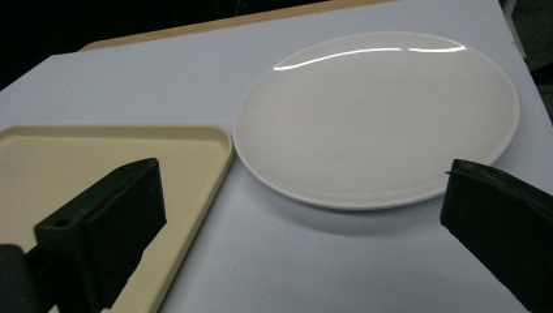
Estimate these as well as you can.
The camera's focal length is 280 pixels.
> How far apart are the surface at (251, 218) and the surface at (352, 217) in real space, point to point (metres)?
roughly 0.067 m
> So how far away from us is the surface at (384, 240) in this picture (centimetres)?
The camera is 16.0 cm from the surface at (384, 240).
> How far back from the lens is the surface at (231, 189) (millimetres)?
It's about 215 mm away.
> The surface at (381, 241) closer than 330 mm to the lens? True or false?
true
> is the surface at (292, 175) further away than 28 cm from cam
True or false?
false
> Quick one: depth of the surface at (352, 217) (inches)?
6.9 in or so.
